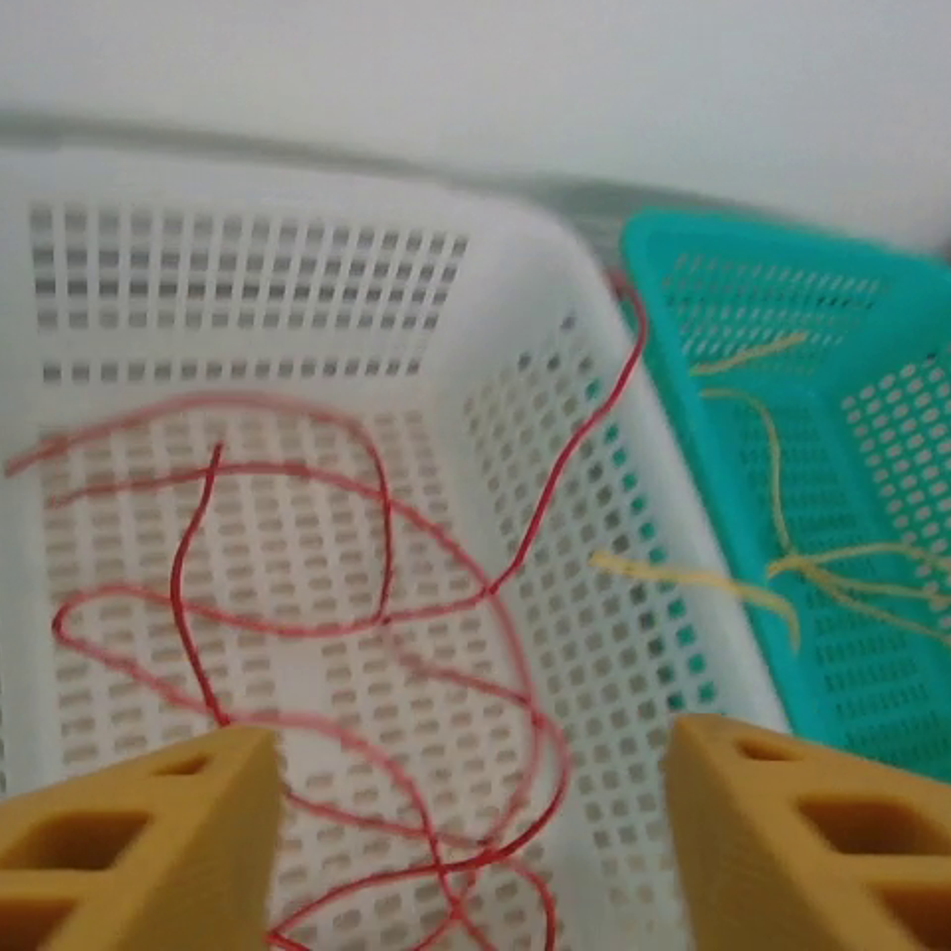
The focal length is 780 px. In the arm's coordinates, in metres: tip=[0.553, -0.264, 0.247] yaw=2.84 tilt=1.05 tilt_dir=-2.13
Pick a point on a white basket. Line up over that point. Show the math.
White basket: at (232, 177)
Where the gripper would land: (207, 862)
Error right in the picture ≈ -0.043 m, ignoring height (the point only appears right of the landing spot because of the viewpoint)
Error up in the picture ≈ 0.208 m
Picture right, in the arm's axes = (cos(yaw), sin(yaw)) = (cos(2.84), sin(2.84)) = (-0.955, 0.297)
Picture up, in the arm's axes = (-sin(yaw), cos(yaw)) = (-0.297, -0.955)
Move = error right · picture right + error up · picture up = -0.043 · (-0.955, 0.297) + 0.208 · (-0.297, -0.955) = (-0.021, -0.211) m
Target = tip + move = (0.553, -0.264) + (-0.021, -0.211) = (0.532, -0.475) m
Length of the move = √((-0.021)² + (-0.211)²) = 0.212 m
Lined up already (within 0.02 m)? 0.212 ≥ 0.02, so no
